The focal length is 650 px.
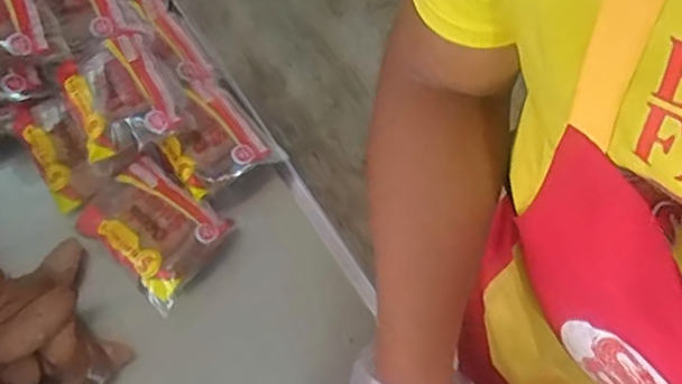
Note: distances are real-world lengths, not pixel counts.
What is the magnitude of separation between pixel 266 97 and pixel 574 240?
4.715 feet

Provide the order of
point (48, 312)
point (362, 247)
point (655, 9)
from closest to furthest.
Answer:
point (655, 9) → point (48, 312) → point (362, 247)

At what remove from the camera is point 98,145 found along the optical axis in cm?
66.2

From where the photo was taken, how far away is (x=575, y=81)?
0.309m

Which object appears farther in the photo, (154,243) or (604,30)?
(154,243)

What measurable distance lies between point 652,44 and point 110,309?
606mm

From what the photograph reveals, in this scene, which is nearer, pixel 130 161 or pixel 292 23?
pixel 130 161

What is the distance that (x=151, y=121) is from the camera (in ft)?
2.202

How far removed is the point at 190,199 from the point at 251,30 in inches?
47.68

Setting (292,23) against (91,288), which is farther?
(292,23)

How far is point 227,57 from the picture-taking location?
5.745 ft

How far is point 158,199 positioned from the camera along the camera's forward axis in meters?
0.673

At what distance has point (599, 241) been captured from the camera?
0.352m

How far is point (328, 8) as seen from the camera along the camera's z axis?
1856 mm

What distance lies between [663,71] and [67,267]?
60.0 centimetres

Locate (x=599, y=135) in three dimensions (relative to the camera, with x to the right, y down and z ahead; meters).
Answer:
(0.124, -0.027, 0.313)

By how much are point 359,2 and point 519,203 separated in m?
1.412

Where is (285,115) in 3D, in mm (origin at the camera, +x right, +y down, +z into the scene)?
(-148, -205, 1741)

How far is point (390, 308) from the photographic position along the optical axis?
1.582 ft

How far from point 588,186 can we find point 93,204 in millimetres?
515

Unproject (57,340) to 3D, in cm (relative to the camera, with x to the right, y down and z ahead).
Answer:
(-27.5, 14.4, 63.4)

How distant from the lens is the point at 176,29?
0.757 m

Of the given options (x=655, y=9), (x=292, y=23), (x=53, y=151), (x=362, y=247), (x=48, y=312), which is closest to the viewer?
(x=655, y=9)
